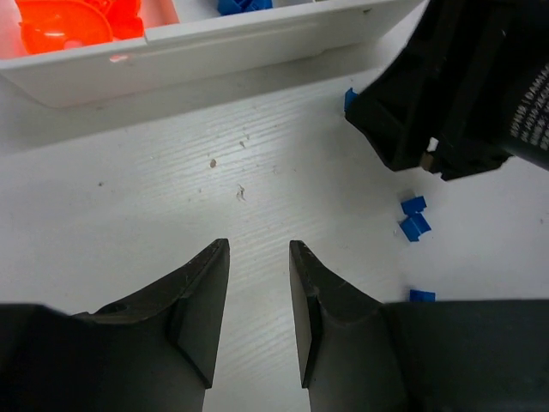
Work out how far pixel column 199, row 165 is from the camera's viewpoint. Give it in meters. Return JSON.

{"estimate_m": 0.222}

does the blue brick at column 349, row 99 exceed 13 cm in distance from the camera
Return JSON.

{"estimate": true}

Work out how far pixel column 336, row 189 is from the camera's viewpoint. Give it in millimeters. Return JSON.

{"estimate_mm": 245}

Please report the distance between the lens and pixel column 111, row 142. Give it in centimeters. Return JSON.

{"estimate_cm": 20.9}

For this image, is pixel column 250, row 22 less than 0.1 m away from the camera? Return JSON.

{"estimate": false}

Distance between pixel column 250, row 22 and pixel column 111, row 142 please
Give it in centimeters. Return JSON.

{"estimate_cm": 11.1}

